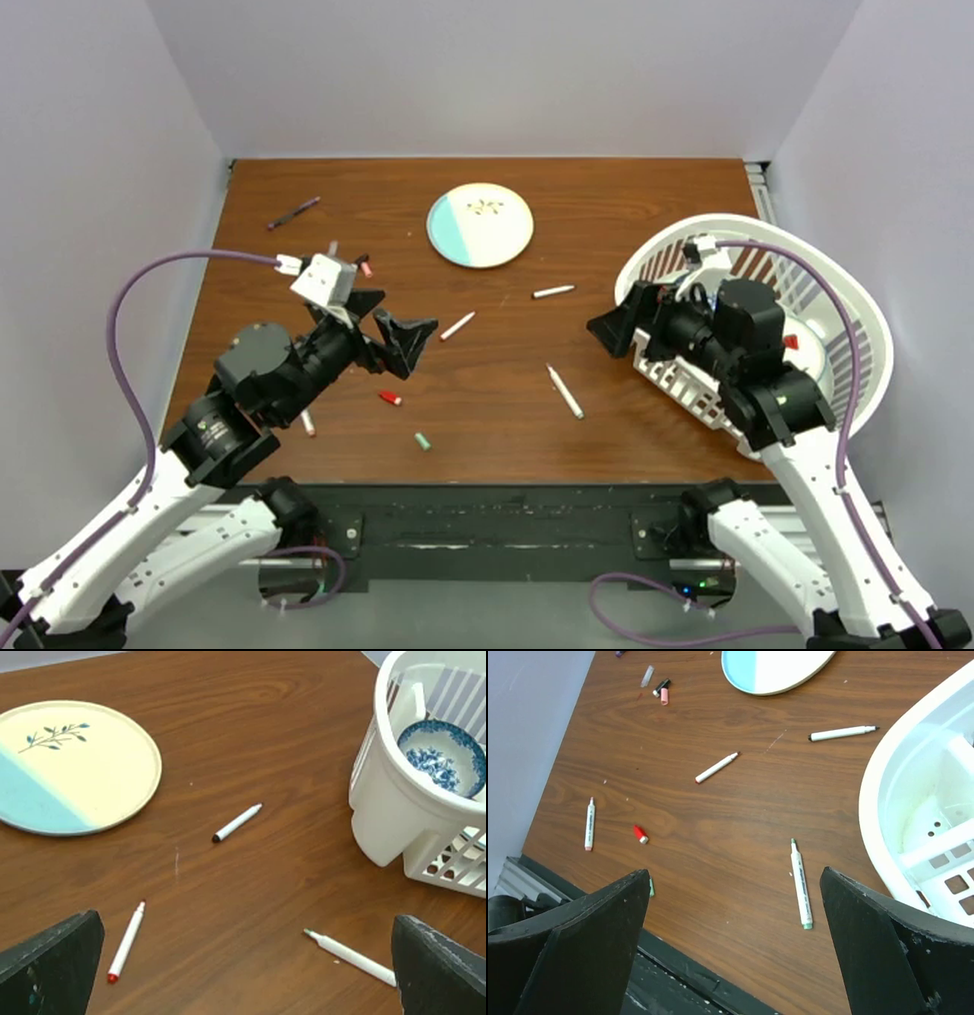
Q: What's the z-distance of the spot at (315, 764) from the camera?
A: 26.9 inches.
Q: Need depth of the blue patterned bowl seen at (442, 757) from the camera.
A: 25.8 inches.
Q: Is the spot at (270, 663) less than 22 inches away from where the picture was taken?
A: No.
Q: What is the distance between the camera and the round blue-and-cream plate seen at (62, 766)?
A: 22.7 inches.
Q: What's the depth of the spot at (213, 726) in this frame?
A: 27.1 inches.
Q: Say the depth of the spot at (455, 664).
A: 26.2 inches.
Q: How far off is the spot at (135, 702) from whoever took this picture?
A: 27.0 inches.
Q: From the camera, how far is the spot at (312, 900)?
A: 21.3 inches.
